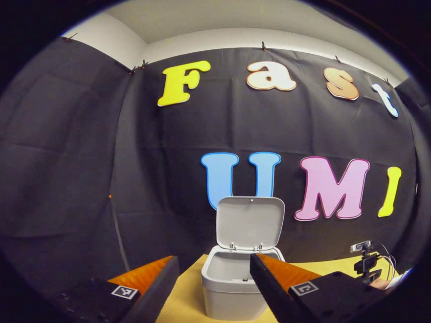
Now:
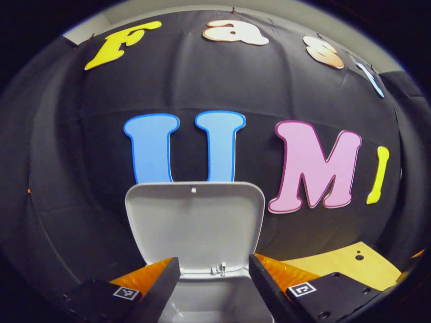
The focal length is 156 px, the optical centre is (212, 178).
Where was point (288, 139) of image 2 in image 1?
[309, 170]
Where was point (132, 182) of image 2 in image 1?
[205, 196]
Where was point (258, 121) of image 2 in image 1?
[289, 157]
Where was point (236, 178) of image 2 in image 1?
[274, 195]
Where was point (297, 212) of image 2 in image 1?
[315, 221]
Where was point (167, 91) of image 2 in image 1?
[230, 136]
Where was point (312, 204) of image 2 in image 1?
[327, 215]
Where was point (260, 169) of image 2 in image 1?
[290, 189]
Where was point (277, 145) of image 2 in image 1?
[301, 174]
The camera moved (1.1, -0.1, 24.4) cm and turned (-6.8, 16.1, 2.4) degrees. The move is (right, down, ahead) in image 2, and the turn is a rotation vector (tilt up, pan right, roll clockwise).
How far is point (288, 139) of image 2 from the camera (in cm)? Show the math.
Same point in image 1: (309, 170)
Lens distortion: too large to triangulate
Depth by eye: about 39.3 cm
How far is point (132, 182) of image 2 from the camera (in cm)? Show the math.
Same point in image 1: (205, 196)
Lens distortion: too large to triangulate
Depth by eye: about 41.9 cm
